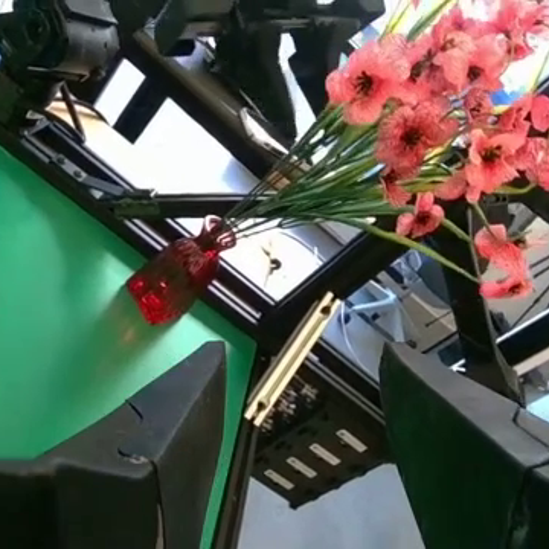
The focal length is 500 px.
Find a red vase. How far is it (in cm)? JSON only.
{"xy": [170, 282], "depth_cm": 47.8}
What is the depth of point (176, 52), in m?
0.327
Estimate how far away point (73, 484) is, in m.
0.043
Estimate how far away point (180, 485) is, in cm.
7.3
